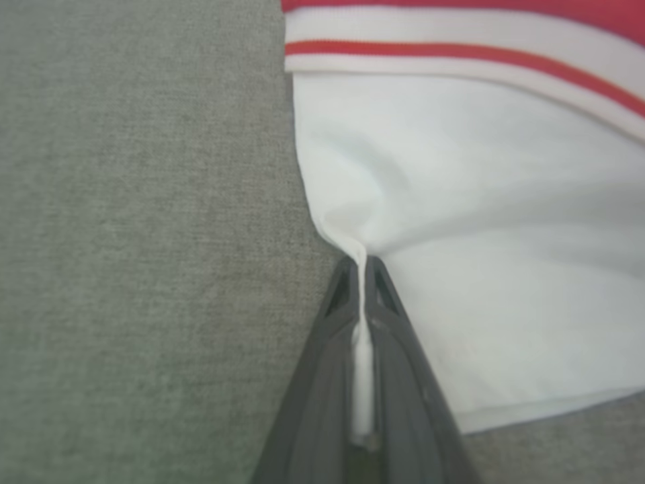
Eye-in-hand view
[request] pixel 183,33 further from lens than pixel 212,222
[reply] yep
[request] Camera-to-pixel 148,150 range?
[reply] 10.6 cm or so.
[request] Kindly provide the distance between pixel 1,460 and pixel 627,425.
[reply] Approximately 15.4 cm.
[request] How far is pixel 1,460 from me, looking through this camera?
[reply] It's 7.1 cm away.
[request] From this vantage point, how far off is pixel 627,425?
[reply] Approximately 7.6 cm.
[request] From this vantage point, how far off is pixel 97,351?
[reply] It's about 8.0 cm away.
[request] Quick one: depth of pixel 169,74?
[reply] About 12.3 cm.
